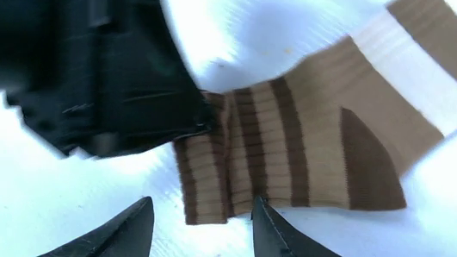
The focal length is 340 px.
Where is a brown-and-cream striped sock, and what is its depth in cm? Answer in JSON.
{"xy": [328, 133], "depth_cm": 18.2}
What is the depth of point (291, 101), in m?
0.194
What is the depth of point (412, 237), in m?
0.176
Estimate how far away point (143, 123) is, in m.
0.159
